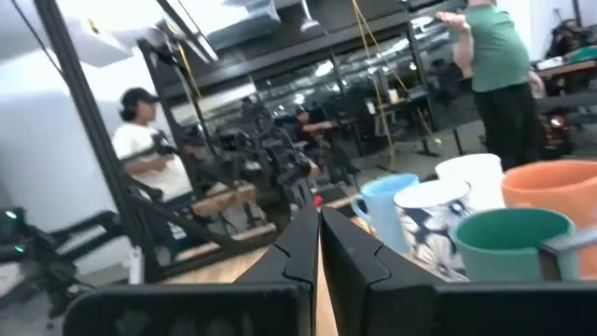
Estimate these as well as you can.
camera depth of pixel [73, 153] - 9.8 feet
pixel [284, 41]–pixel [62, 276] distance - 12.4 feet
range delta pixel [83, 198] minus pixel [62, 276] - 7.6 feet
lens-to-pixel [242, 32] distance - 12.7 feet
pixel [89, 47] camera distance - 8.9 feet
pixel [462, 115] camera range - 13.9 feet
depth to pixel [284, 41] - 13.0 feet
